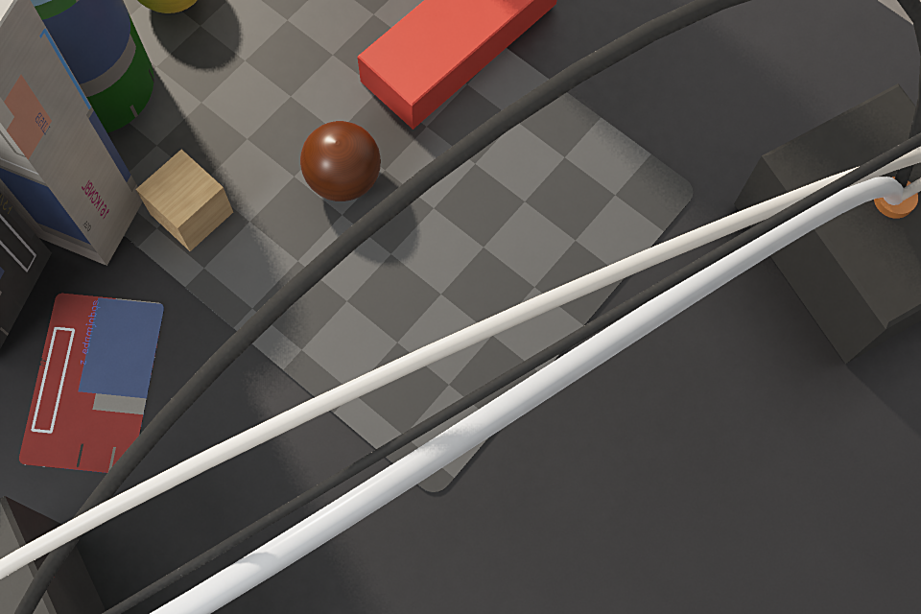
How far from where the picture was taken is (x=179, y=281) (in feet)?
1.891

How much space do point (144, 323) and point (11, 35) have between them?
0.182 m

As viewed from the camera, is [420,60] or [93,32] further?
[420,60]

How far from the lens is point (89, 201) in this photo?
20.99 inches

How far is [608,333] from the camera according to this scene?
377 mm

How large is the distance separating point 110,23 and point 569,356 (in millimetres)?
294

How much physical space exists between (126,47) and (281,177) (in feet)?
0.321

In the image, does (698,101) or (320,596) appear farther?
(698,101)

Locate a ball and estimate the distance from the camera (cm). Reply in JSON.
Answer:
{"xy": [340, 161], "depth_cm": 55.8}

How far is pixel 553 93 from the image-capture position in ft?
1.063

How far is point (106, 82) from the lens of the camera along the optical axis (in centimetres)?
55.9

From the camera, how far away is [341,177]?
0.560 m

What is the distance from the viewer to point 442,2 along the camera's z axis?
23.68 inches

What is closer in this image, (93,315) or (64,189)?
(64,189)

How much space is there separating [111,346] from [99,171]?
0.089 meters

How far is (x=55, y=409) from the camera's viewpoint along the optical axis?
55.5cm

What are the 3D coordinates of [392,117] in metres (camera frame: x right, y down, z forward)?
(-0.035, -0.099, 0.608)

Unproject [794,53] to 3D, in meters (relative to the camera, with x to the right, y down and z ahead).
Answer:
(0.180, -0.137, 0.627)
